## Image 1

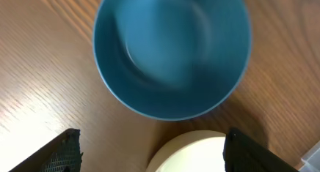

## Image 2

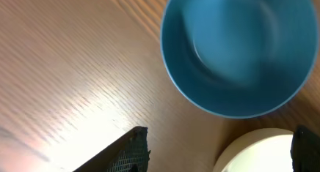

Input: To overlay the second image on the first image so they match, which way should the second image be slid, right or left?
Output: left
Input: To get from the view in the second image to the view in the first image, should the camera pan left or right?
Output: right
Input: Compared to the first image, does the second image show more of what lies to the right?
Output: no
